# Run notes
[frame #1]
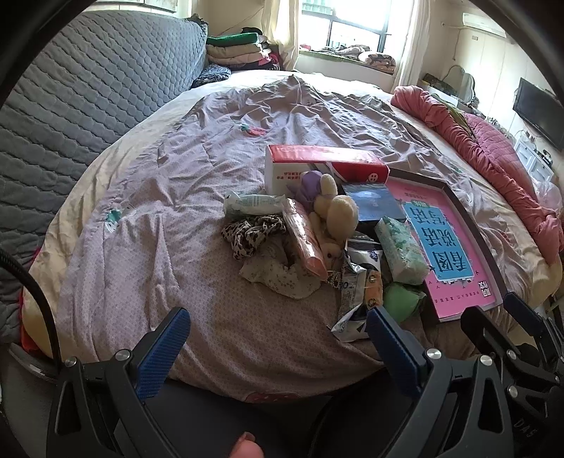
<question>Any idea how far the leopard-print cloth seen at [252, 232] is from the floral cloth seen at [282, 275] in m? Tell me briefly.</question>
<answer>Best guess: 0.051 m.</answer>
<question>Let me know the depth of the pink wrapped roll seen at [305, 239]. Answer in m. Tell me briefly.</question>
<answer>Approximately 0.203 m.</answer>
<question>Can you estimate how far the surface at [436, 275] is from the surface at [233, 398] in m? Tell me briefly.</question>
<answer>approx 0.309 m</answer>
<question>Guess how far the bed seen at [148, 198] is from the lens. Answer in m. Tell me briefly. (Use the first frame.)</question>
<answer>That's 0.305 m.</answer>
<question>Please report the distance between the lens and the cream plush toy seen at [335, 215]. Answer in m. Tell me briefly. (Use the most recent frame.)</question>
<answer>Its depth is about 0.225 m.</answer>
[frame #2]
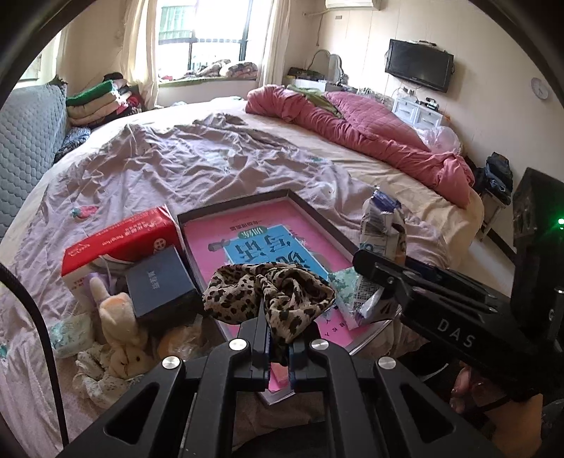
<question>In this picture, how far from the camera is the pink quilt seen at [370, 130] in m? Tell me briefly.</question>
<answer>Maybe 0.750 m.</answer>
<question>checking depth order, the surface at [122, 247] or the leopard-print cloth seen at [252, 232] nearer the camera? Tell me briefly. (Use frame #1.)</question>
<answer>The leopard-print cloth seen at [252, 232] sits closer.</answer>
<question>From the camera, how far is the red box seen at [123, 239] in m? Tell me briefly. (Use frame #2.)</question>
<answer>Maybe 0.216 m.</answer>
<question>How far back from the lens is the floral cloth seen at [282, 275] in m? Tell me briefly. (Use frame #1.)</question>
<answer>It's roughly 0.212 m from the lens.</answer>
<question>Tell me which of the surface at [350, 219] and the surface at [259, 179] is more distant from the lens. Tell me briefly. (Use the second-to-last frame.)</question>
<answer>The more distant is the surface at [259, 179].</answer>
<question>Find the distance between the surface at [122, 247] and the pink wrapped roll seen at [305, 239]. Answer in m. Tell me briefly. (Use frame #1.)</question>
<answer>I get 0.239 m.</answer>
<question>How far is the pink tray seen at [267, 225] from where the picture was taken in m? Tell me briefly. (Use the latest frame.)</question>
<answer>Around 0.374 m.</answer>
